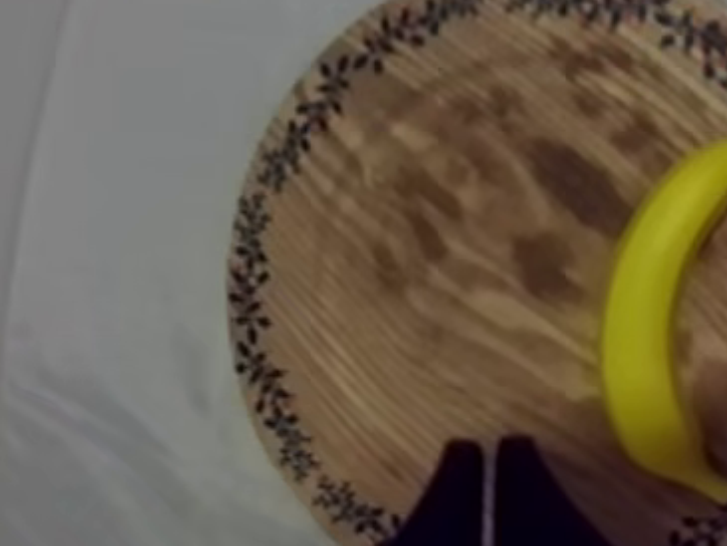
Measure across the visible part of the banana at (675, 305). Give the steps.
Physical span ≈ 13.2 cm
Edges: (663, 477), (686, 159)
Span in pixels = √((686 − 663)² + (477 − 159)²) = 319 px
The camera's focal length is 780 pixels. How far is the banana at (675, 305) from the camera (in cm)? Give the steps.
Depth = focal length × physical span / span in pixels = 780 × 13.2 / 319 = 32.3 cm
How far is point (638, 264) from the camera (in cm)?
30.2
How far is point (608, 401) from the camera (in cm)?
30.9
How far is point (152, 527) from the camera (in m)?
0.43
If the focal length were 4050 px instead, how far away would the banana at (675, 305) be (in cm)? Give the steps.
Depth = focal length × physical span / span in pixels = 4050 × 13.2 / 319 = 167.6 cm
